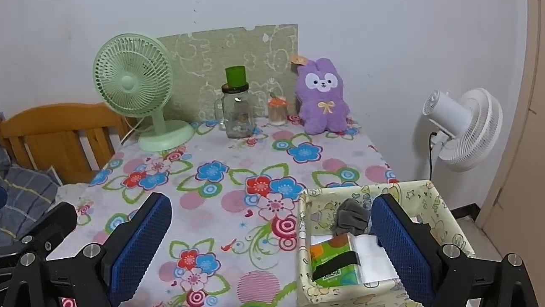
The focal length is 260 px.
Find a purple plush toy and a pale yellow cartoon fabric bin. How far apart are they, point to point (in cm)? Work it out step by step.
Purple plush toy: pixel (325, 110), depth ≈ 67.1 cm
Pale yellow cartoon fabric bin: pixel (360, 301), depth ≈ 19.3 cm
Offset in the image plane ≈ 21.4 cm
Depth offset = 67.1 − 19.3 = 47.8 cm
Distance = √(offset in the image plane² + depth offset²) = √(21.4² + 47.8²) = 52.4 cm
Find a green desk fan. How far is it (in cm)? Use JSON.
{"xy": [131, 66], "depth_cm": 52.0}
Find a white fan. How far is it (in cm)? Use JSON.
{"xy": [469, 123], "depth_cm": 63.0}
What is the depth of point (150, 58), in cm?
52.9
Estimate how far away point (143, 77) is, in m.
0.538
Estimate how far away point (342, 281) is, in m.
0.235
